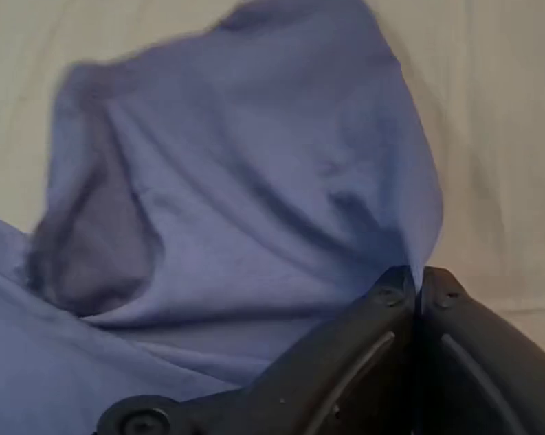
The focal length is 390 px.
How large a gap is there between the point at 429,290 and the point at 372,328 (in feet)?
0.068

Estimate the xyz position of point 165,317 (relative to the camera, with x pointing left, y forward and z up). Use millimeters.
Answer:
(47, 165, -43)

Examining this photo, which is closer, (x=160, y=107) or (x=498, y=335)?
(x=498, y=335)

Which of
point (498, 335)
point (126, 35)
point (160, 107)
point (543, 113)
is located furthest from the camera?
point (126, 35)

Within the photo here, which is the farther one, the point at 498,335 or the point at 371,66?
the point at 371,66

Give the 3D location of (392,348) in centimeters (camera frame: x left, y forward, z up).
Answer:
(-2.5, 8.5, -3.1)

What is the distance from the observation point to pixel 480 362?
0.068m

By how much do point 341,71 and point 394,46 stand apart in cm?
3.4

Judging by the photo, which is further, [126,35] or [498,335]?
[126,35]

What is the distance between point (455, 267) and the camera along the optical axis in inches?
5.58

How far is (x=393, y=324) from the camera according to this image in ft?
0.287

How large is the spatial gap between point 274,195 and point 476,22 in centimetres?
12.8

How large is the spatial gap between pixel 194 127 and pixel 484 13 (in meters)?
0.153

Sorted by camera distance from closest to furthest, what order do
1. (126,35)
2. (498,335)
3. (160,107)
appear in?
(498,335) < (160,107) < (126,35)

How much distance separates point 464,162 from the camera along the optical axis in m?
0.146

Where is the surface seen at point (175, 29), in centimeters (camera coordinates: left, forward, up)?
(6.2, 20.8, 10.1)

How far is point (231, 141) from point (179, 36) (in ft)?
0.286

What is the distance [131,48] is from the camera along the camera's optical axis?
21.6 cm

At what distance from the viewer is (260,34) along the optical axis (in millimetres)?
174

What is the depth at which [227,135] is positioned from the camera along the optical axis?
6.53 inches

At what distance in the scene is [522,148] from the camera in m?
0.138

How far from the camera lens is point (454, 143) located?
0.488ft
